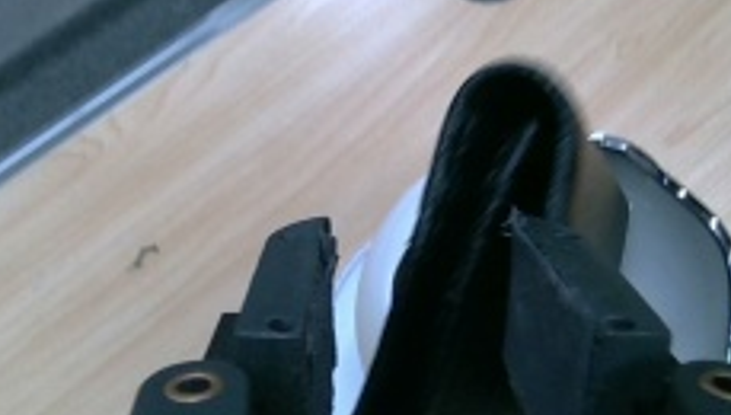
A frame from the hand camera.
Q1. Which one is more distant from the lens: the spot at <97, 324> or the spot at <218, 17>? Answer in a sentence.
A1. The spot at <218, 17> is farther.

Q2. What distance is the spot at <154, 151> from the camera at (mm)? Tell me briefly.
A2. 395 mm, roughly.

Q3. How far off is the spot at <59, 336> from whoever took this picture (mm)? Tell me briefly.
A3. Depth: 342 mm.

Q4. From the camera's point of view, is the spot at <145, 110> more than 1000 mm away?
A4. No

